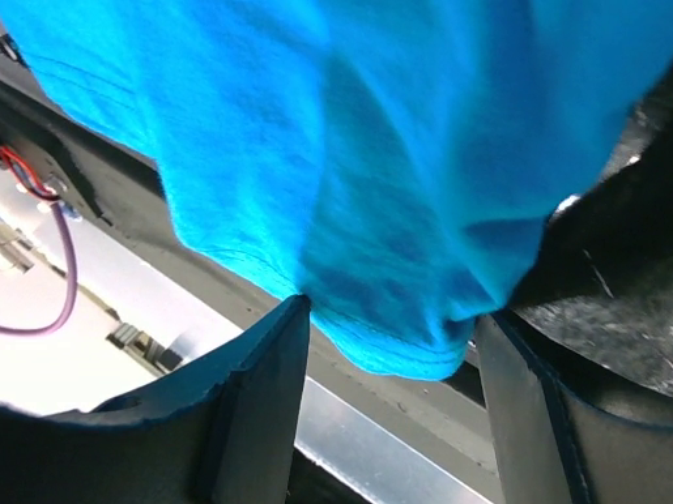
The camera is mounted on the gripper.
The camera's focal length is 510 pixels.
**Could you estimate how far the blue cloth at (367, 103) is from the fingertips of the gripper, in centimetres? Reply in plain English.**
Straight-line range from the fingertips to the blue cloth at (367, 103): 7.4 centimetres.

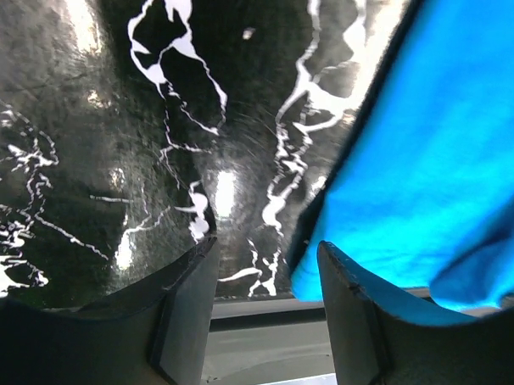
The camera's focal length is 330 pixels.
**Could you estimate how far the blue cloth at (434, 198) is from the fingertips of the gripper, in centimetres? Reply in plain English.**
Straight-line range from the fingertips to the blue cloth at (434, 198): 8.2 centimetres.

